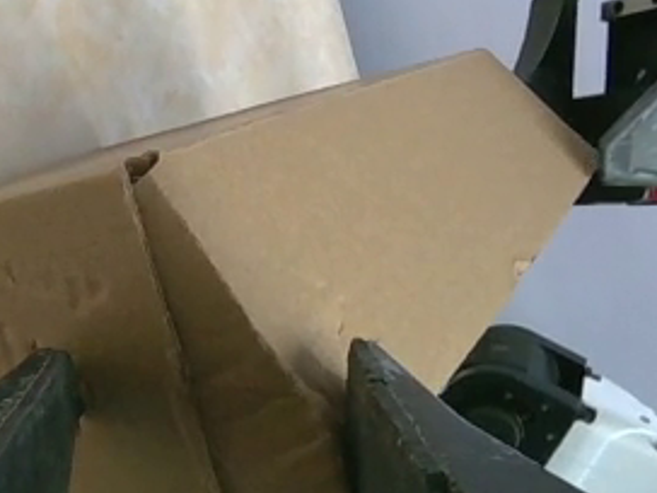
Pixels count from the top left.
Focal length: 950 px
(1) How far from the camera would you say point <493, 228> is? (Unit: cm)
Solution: 25.0 cm
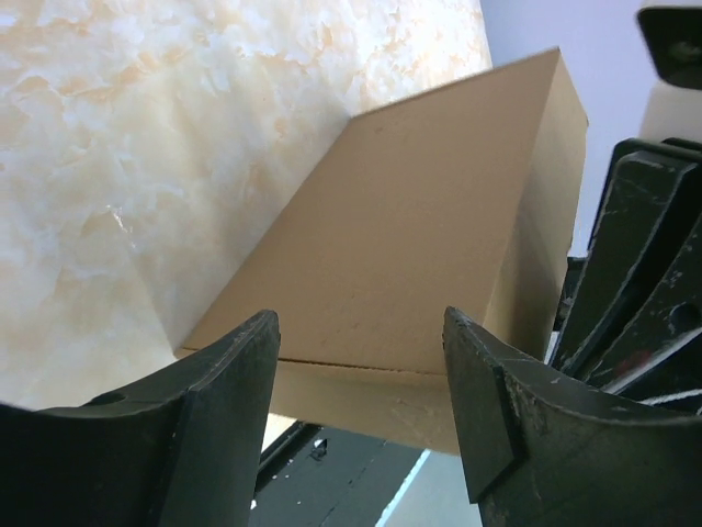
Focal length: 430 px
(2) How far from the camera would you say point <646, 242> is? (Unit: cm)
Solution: 13.9 cm
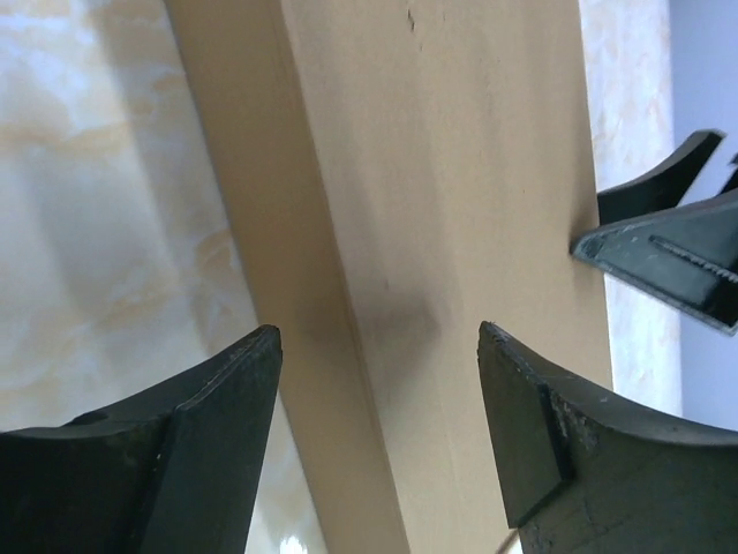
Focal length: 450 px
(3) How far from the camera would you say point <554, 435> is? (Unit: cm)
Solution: 8.4 cm
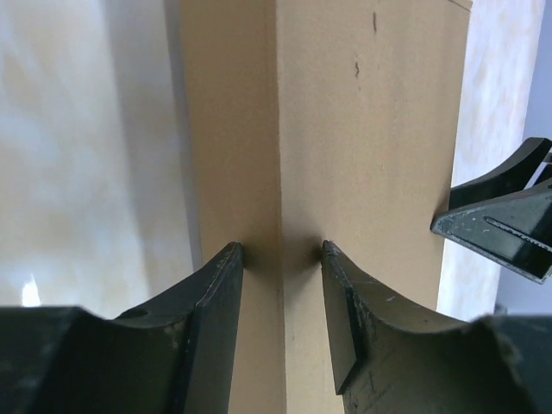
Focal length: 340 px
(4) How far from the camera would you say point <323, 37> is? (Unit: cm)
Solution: 12.4 cm
